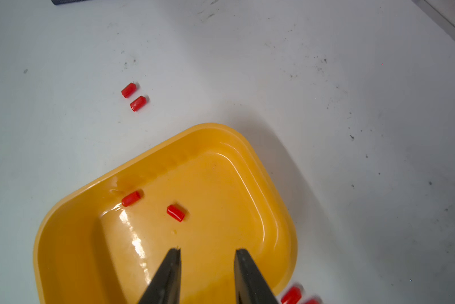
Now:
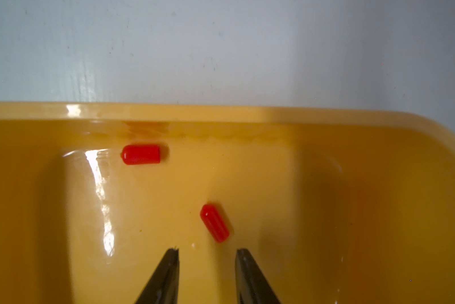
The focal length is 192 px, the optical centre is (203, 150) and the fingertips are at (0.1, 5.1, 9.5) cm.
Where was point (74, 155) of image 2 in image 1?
[103, 216]
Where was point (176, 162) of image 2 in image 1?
[148, 195]
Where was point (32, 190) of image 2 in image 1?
[89, 240]
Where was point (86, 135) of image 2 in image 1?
[104, 200]
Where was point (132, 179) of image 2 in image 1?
[131, 213]
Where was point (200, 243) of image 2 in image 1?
[175, 229]
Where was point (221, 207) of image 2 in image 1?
[177, 203]
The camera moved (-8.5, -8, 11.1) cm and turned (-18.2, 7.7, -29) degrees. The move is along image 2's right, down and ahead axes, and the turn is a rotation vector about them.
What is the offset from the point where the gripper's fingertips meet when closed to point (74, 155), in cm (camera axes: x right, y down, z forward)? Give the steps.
In image 1: (103, 216)
Lens distortion: small, but non-square pixels can throw off triangulation
Depth ≈ 12.4 cm
Right of the camera = (x − centre x) × depth ÷ focal length = (74 − 203) × 12.4 ÷ 192 = -8.3 cm
Down from the camera = (y − centre y) × depth ÷ focal length = (155 − 150) × 12.4 ÷ 192 = 0.3 cm
Offset = (right, down, depth) − fingertips = (-8.3, 0.3, 12.4) − (0.1, 5.1, 9.5) = (-8.4, -4.8, 2.9) cm
If I closed now, would that point be between the fingertips? no
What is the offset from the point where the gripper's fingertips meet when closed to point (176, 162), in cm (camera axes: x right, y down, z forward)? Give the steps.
In image 1: (148, 195)
Lens distortion: small, but non-square pixels can throw off triangulation
Depth ≈ 12.8 cm
Right of the camera = (x − centre x) × depth ÷ focal length = (176 − 203) × 12.8 ÷ 192 = -1.8 cm
Down from the camera = (y − centre y) × depth ÷ focal length = (162 − 150) × 12.8 ÷ 192 = 0.8 cm
Offset = (right, down, depth) − fingertips = (-1.8, 0.8, 12.8) − (0.1, 5.1, 9.5) = (-1.9, -4.3, 3.3) cm
If I closed now, would that point be between the fingertips? no
